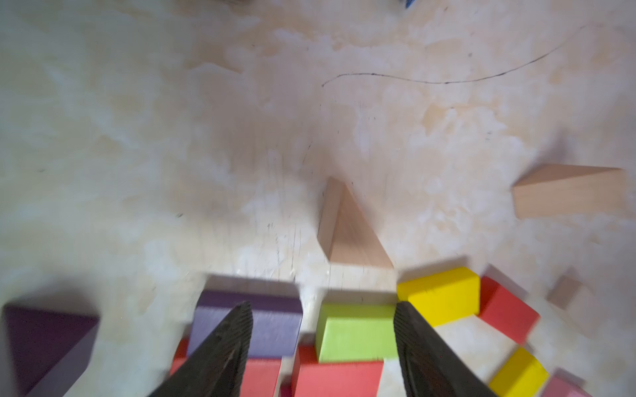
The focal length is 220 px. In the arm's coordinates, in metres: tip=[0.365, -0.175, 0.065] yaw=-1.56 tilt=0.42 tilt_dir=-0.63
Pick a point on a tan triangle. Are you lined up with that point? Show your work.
Tan triangle: at (347, 239)
Where the gripper would land: (299, 262)
Error right in the image ≈ 0.021 m
Error up in the image ≈ 0.023 m
Image right, in the arm's axes = (cos(yaw), sin(yaw)) = (cos(-1.56), sin(-1.56)) = (0.011, -1.000)
Image up, in the arm's axes = (-sin(yaw), cos(yaw)) = (1.000, 0.011)
Move = error right × image right + error up × image up = 0.021 × (0.011, -1.000) + 0.023 × (1.000, 0.011) = (0.023, -0.021) m
Target = tip + move = (0.365, -0.175) + (0.023, -0.021) = (0.388, -0.196) m
Distance to move = √(0.023² + (-0.021)²) = 0.031 m
Lined up (within 0.02 m)? 0.031 ≥ 0.02, so no
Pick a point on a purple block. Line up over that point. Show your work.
Purple block: at (277, 312)
Where the gripper would land: (299, 262)
Error right in the image ≈ -0.016 m
Error up in the image ≈ -0.021 m
Image right, in the arm's axes = (cos(yaw), sin(yaw)) = (cos(-1.56), sin(-1.56)) = (0.011, -1.000)
Image up, in the arm's axes = (-sin(yaw), cos(yaw)) = (1.000, 0.011)
Move = error right × image right + error up × image up = -0.016 × (0.011, -1.000) + (-0.021) × (1.000, 0.011) = (-0.021, 0.016) m
Target = tip + move = (0.365, -0.175) + (-0.021, 0.016) = (0.344, -0.159) m
Distance to move = √((-0.021)² + 0.016²) = 0.026 m
Lined up before the move (within 0.02 m)? 0.026 ≥ 0.02, so no
